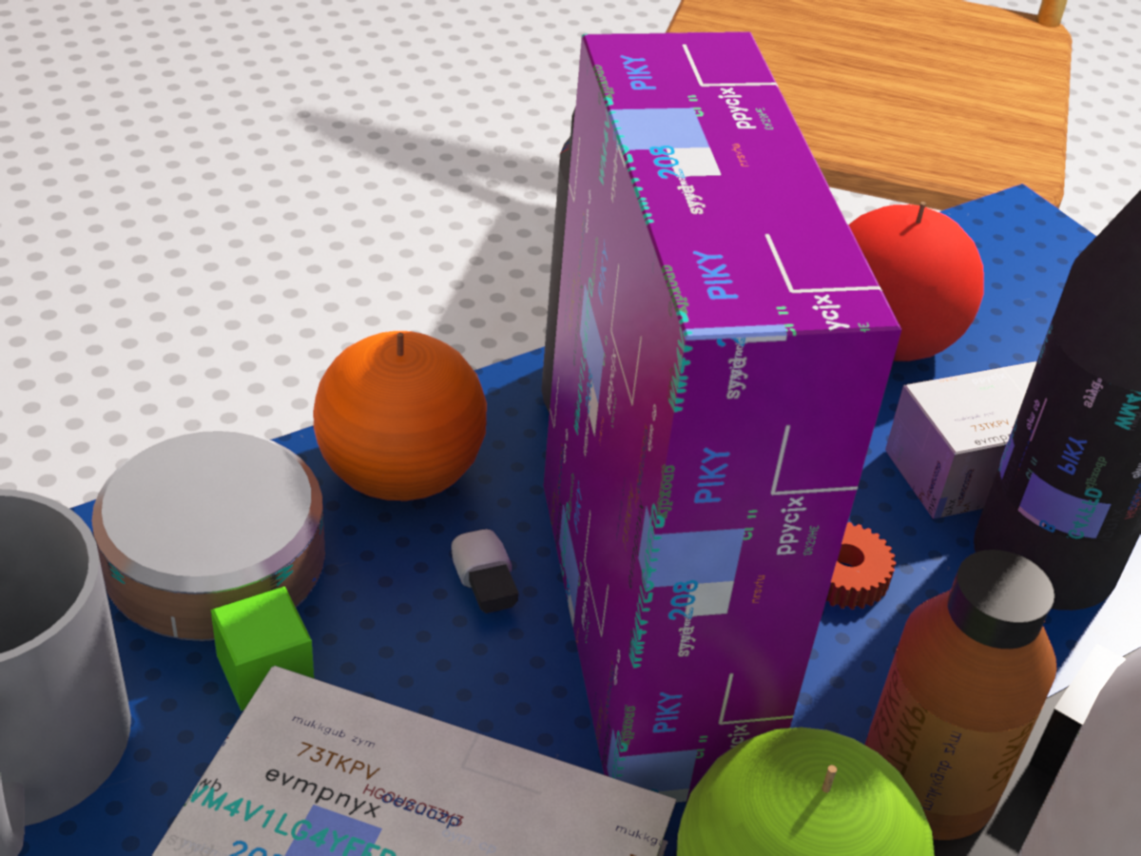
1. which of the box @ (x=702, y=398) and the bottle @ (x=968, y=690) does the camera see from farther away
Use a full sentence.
In terms of distance to the camera, between the box @ (x=702, y=398) and the bottle @ (x=968, y=690) the larger belongs to the bottle.
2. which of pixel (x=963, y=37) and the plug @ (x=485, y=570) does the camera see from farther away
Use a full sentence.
In terms of distance to the camera, between pixel (x=963, y=37) and the plug @ (x=485, y=570) the larger belongs to pixel (x=963, y=37).
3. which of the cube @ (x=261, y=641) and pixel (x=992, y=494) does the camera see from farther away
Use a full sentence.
In terms of distance to the camera, between the cube @ (x=261, y=641) and pixel (x=992, y=494) the larger belongs to pixel (x=992, y=494).
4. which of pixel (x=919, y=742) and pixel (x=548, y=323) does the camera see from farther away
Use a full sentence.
In terms of distance to the camera, between pixel (x=919, y=742) and pixel (x=548, y=323) the larger belongs to pixel (x=548, y=323).
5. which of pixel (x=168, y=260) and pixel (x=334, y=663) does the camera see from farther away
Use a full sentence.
In terms of distance to the camera, between pixel (x=168, y=260) and pixel (x=334, y=663) the larger belongs to pixel (x=168, y=260).
